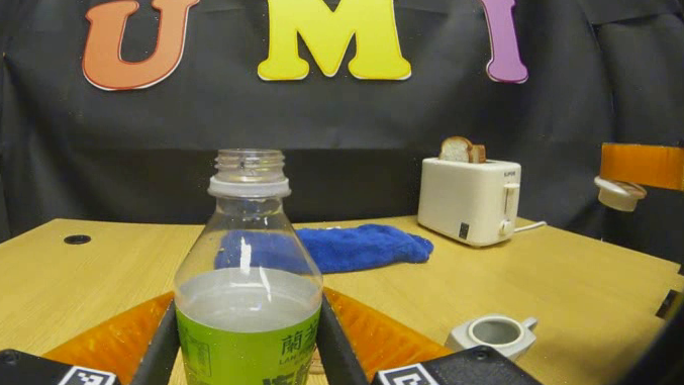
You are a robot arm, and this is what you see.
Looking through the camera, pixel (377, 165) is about 0.658 metres away.
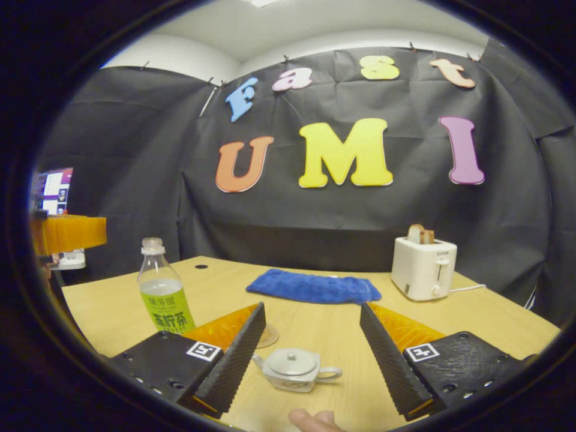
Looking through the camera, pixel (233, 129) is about 0.981 metres away.
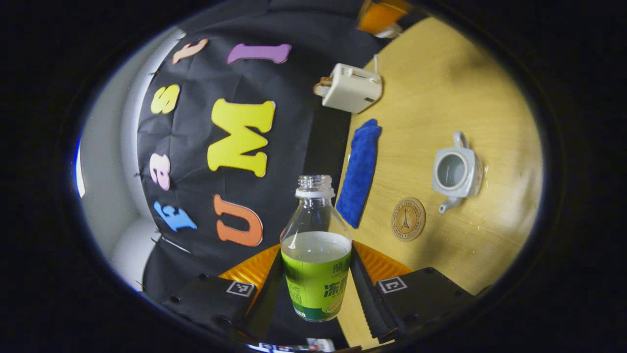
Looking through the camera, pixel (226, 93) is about 0.467 metres away.
